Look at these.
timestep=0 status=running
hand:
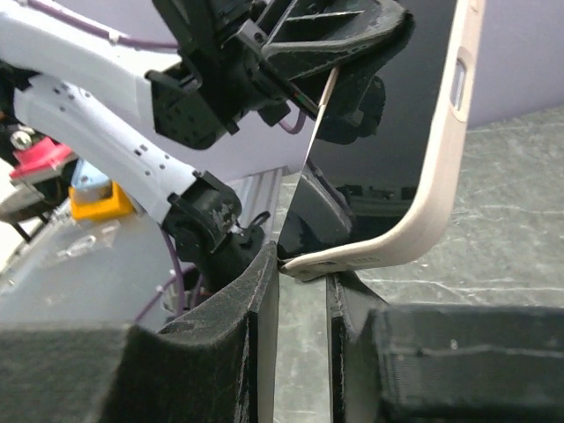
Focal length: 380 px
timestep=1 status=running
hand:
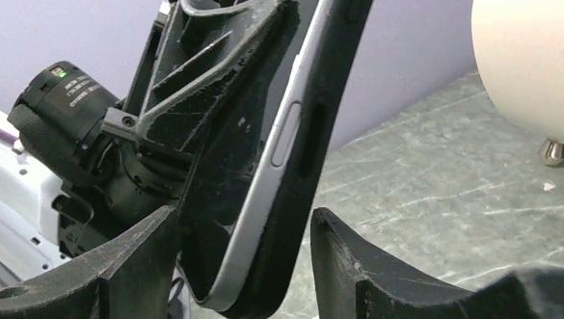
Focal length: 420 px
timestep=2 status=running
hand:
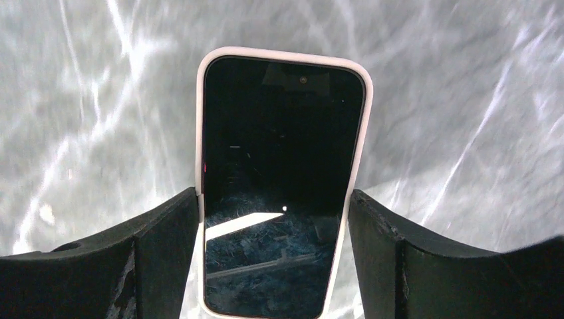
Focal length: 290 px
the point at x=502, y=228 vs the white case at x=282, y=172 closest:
The white case at x=282, y=172.
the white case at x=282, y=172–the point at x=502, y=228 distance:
13.9 cm.
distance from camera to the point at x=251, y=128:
13.1 cm.
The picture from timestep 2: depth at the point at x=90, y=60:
12.6 cm.
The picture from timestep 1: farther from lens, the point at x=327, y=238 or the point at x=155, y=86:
The point at x=155, y=86.
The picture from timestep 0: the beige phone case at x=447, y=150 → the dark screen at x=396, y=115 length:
2.9 cm.
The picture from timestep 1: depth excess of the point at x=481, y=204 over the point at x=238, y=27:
32.2 cm.
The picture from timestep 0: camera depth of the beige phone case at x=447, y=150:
9.4 cm.
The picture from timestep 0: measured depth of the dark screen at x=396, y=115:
11.7 cm.
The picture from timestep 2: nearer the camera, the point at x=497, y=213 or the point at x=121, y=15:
The point at x=121, y=15.
